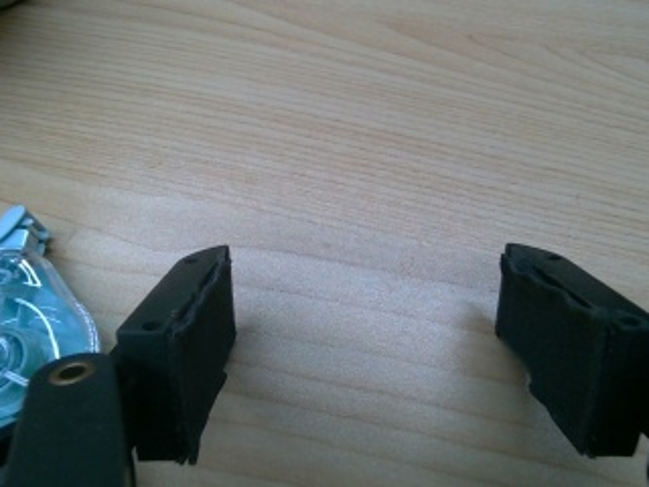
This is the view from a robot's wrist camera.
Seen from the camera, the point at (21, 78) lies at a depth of 0.15 m.
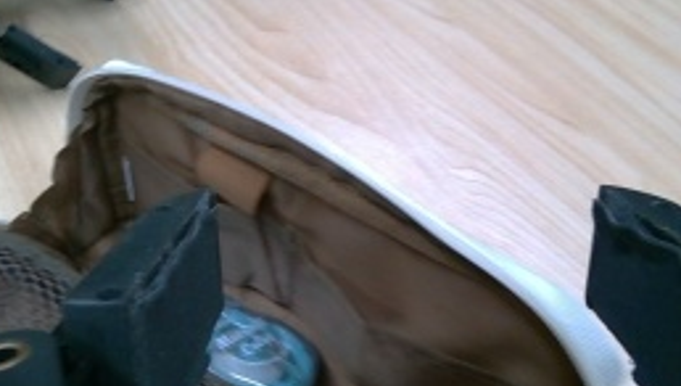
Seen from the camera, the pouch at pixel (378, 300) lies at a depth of 0.19 m.
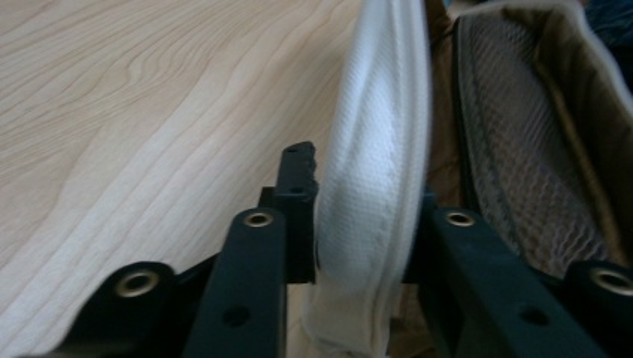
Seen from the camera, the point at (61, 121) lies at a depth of 0.16 m.
